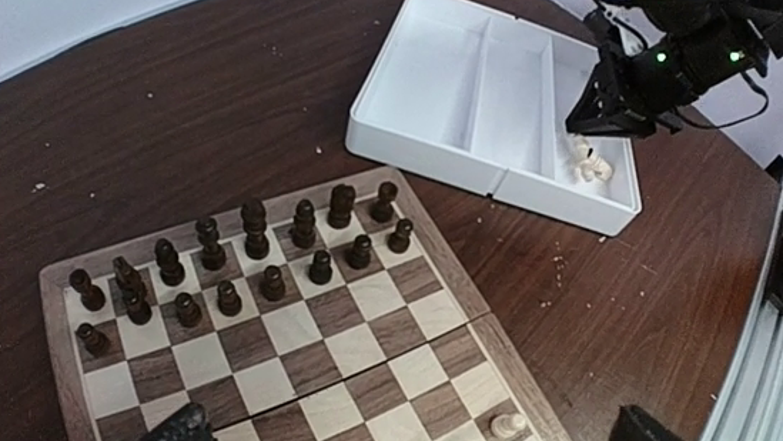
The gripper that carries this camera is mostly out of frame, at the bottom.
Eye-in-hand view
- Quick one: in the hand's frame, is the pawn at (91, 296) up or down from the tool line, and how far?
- It's 3.1 inches down in the gripper's frame.
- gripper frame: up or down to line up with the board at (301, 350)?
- Move the gripper down.
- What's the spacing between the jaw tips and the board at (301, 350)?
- roughly 8.0 inches
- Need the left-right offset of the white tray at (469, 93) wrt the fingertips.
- Looks like 2.4 inches to the right.
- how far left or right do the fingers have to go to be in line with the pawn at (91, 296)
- Around 7.9 inches to the left.
